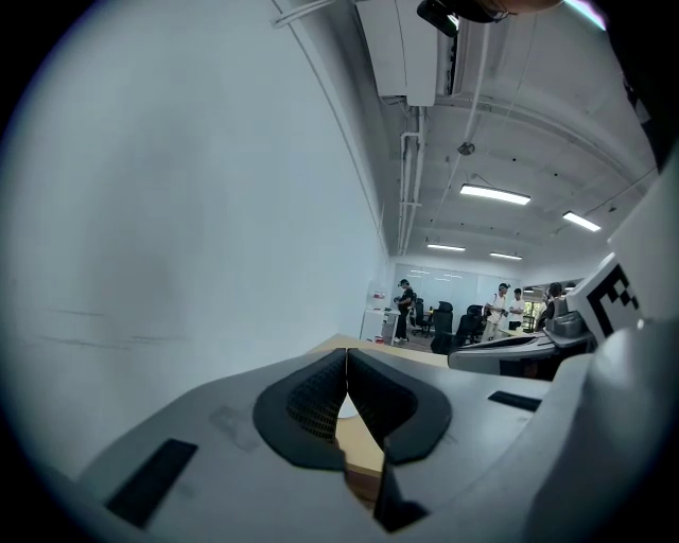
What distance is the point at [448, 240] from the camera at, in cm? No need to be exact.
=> ~388cm.
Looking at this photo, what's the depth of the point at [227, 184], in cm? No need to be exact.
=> ~32cm.
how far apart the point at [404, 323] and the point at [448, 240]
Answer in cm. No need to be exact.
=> ~259cm.
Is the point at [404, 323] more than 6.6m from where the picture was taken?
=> No.
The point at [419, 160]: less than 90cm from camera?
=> No.
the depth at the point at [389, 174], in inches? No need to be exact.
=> ~94in.
